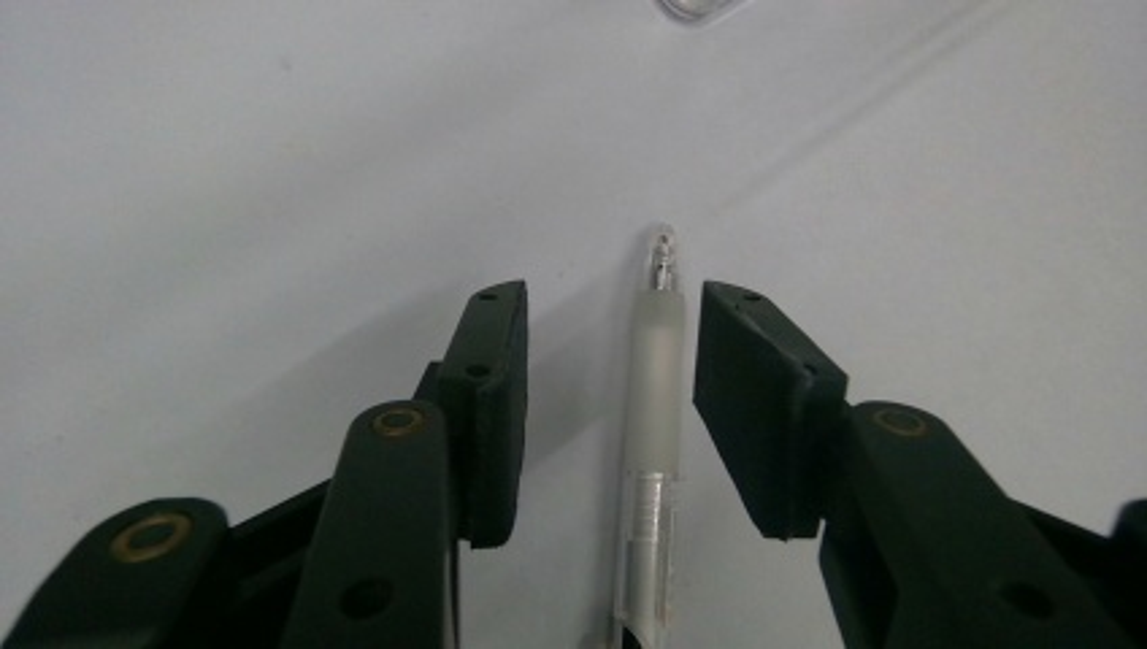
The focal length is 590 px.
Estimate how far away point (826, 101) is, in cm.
15.5
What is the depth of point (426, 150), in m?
0.137
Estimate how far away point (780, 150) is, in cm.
15.1
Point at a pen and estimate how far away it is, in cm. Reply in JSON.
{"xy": [658, 312], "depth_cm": 13.6}
